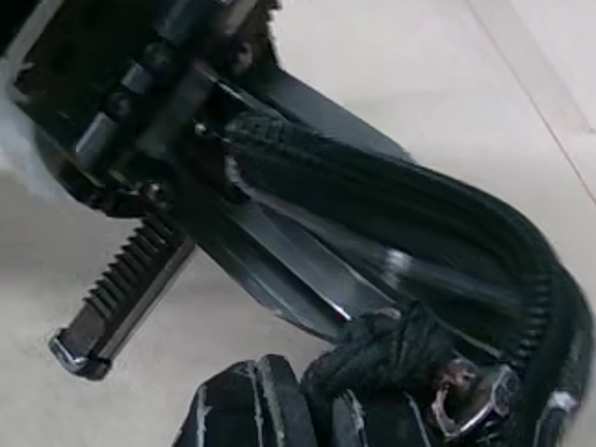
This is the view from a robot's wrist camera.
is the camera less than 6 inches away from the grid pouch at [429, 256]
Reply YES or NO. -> YES
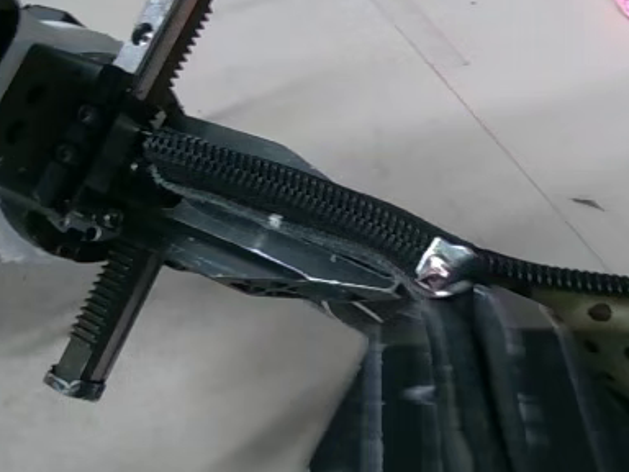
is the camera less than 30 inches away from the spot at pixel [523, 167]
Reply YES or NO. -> YES
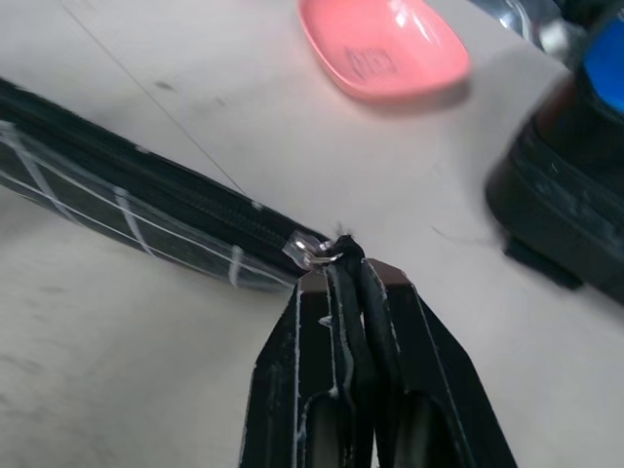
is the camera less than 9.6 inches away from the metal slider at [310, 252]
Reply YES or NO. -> YES
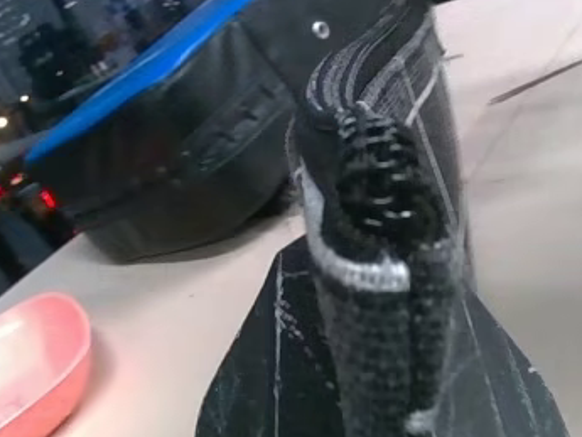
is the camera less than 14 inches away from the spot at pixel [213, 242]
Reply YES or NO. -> NO
